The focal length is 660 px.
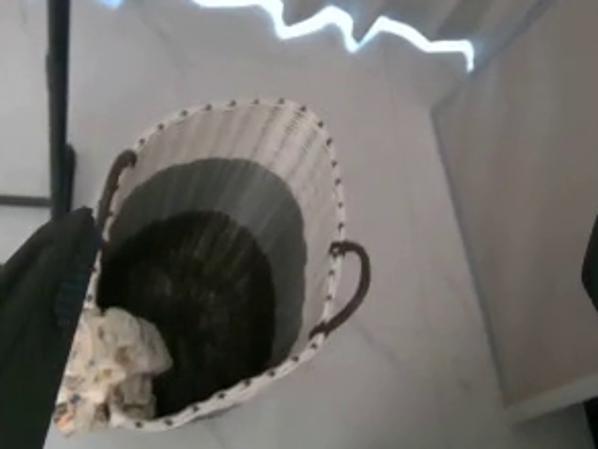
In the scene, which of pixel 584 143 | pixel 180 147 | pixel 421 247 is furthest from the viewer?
pixel 421 247

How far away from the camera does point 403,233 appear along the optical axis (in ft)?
5.033

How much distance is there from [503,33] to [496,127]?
1.122 feet

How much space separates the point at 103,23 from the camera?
1517 mm

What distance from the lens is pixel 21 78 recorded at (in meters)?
1.386

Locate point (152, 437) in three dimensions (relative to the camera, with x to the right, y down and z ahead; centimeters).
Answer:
(-26.0, 37.6, 115.0)

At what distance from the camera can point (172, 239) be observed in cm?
121.4

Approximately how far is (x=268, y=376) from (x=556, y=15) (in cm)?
105.5

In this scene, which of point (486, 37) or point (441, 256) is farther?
point (486, 37)

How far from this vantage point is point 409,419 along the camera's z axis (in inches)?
52.29

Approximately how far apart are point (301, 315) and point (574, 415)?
2.681 feet

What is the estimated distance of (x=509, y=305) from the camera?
143.1cm

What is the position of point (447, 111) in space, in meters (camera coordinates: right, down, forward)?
(0.381, -0.291, 1.707)

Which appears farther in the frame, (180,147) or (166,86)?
(166,86)

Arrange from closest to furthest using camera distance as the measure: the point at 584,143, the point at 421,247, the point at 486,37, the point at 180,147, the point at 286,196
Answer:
the point at 180,147
the point at 286,196
the point at 584,143
the point at 421,247
the point at 486,37

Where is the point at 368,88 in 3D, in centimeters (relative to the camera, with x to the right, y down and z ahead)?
(17.7, -34.8, 170.9)

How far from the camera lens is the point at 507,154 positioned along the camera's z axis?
4.913ft

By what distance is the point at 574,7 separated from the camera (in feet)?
4.530

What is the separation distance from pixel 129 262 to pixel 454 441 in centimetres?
74.5

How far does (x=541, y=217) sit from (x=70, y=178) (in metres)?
0.959

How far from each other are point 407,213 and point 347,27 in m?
0.548

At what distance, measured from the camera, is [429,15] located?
5.746 ft
